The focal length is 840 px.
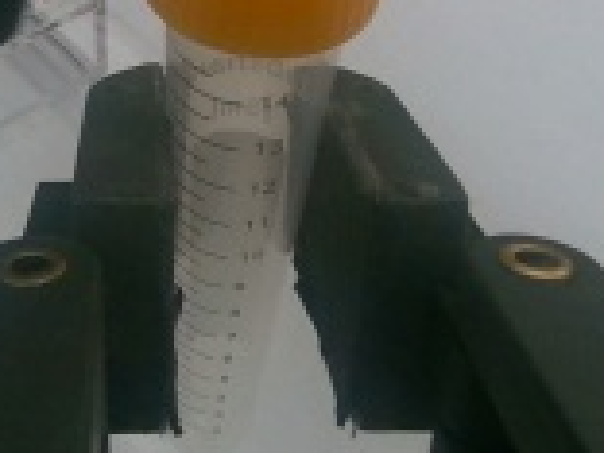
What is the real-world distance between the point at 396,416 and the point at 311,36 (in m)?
0.041

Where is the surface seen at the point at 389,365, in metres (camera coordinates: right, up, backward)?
(0.008, -0.013, -0.084)

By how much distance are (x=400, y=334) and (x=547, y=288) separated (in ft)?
0.050

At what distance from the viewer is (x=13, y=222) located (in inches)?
8.46

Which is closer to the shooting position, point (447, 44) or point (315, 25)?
point (315, 25)

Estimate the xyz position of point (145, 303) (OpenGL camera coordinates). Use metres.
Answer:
(-0.014, -0.007, -0.077)

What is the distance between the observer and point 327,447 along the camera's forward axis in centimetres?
19.4

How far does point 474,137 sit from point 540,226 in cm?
3.4

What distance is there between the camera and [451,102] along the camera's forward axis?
0.263m

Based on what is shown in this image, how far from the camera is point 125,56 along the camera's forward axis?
0.255 meters

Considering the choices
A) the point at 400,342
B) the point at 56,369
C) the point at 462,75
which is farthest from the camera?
the point at 462,75

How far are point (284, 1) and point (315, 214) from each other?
0.110ft

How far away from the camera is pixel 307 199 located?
0.296 ft

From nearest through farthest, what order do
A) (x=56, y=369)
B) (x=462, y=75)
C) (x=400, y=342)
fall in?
(x=56, y=369) → (x=400, y=342) → (x=462, y=75)

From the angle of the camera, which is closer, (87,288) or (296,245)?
(87,288)

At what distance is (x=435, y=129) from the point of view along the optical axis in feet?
0.835

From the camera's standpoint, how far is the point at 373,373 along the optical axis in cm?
8.4

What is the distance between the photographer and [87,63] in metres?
0.243

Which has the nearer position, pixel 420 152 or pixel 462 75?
pixel 420 152

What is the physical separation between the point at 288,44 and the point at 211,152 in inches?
0.63

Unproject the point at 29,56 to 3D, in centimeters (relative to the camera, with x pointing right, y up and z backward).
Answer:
(-7.9, 5.0, -23.4)

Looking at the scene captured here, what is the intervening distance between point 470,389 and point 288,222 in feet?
0.080

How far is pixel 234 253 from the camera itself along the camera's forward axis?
9.1cm
